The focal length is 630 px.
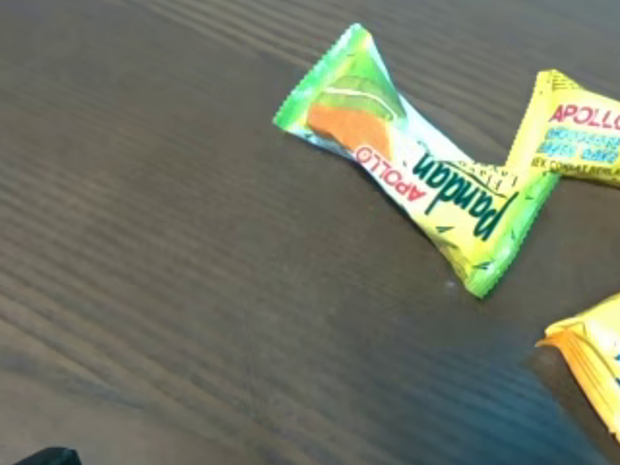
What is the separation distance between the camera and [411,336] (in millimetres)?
232

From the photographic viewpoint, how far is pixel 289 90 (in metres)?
0.313

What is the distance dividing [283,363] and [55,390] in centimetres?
7.4

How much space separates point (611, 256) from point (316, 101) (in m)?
0.145

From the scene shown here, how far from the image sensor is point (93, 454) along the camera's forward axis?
198mm

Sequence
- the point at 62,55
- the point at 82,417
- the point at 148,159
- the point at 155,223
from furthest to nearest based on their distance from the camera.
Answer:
1. the point at 62,55
2. the point at 148,159
3. the point at 155,223
4. the point at 82,417

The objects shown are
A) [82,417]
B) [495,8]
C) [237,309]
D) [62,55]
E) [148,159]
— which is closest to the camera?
[82,417]

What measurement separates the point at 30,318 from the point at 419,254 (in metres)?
0.146

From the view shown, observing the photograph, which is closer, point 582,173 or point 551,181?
point 551,181

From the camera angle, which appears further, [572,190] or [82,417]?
[572,190]

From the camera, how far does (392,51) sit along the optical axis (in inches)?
13.44

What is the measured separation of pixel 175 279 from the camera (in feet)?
0.786

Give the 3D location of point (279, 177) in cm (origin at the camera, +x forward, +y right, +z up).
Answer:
(27.6, -1.2, 2.4)

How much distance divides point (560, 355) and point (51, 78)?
0.831ft

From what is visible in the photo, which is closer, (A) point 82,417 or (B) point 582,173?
(A) point 82,417

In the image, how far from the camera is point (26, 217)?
25.2 cm

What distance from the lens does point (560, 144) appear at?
28.0 cm

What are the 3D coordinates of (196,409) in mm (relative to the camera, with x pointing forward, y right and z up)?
(209, -37, -58)

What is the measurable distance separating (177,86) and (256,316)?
0.131m

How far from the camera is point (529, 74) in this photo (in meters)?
0.342

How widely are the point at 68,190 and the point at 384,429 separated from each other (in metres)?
0.156

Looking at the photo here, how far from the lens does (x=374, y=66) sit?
266 mm

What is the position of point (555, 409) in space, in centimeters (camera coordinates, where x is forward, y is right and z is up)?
(21.7, 8.9, -6.4)
